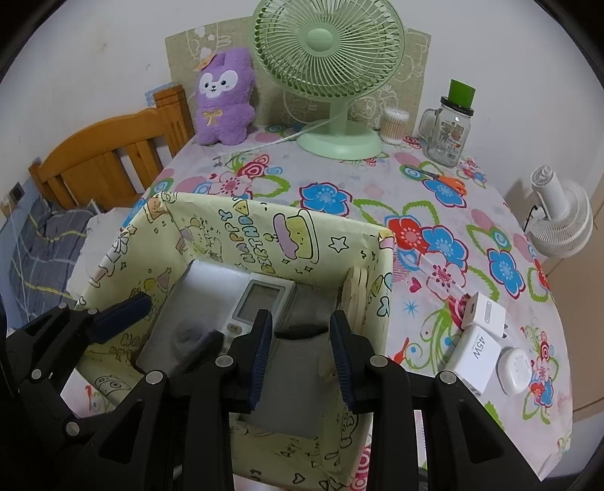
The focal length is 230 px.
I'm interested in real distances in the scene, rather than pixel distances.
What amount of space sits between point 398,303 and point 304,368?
11.2 centimetres

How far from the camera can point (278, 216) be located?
0.514 ft

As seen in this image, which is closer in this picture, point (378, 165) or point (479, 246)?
point (479, 246)

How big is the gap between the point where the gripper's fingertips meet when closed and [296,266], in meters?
0.065

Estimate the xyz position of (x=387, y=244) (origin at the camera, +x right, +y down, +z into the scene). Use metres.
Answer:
(0.053, -0.008, 0.136)

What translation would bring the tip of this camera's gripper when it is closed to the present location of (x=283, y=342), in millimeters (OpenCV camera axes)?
(-15, 34, 58)

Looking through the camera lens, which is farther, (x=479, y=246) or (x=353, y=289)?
(x=479, y=246)

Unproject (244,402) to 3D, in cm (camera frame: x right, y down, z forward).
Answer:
(-1.8, 4.6, 6.3)

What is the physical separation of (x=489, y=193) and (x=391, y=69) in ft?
1.028

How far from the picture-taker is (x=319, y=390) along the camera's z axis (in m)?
0.162

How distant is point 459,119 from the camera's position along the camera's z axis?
304 mm

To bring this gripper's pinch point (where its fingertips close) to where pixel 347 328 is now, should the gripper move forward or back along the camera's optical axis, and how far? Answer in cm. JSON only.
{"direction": "back", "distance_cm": 2.9}

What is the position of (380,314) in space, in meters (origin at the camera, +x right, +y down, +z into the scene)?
(0.040, 0.028, 0.109)

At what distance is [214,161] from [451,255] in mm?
416

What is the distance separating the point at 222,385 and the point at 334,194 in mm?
293

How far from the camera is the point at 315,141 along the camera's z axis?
38.9 centimetres

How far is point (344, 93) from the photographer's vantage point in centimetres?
27.6

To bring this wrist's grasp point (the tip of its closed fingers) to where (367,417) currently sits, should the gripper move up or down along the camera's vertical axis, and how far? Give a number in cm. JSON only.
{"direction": "down", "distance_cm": 3.1}

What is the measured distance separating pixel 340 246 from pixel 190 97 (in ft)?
1.822

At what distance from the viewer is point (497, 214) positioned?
0.306 m

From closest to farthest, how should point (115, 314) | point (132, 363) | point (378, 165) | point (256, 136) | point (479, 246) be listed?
point (115, 314), point (132, 363), point (479, 246), point (378, 165), point (256, 136)

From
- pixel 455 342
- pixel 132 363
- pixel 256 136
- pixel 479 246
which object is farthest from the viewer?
pixel 256 136

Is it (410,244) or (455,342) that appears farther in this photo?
(410,244)

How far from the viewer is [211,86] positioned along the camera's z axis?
0.344m

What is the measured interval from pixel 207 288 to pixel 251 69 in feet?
1.417

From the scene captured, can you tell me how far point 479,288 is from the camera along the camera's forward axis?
22.0 centimetres

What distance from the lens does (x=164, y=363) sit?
0.170m
